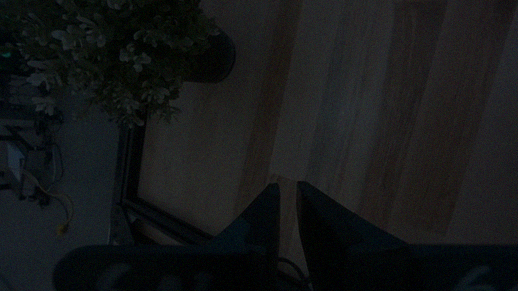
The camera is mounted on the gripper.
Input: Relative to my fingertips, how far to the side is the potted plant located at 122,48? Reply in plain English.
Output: In the left-right direction, the potted plant located at 122,48 is displaced from the claw by 10.1 centimeters left.
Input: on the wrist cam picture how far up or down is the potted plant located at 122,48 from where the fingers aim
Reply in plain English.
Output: Seen from the wrist camera, the potted plant located at 122,48 sits off the gripper axis vertically, at 5.9 centimeters up.
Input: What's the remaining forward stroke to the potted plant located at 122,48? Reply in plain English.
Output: The potted plant located at 122,48 lies ahead of the gripper tips, along the gripper axis, by 8.4 centimeters.
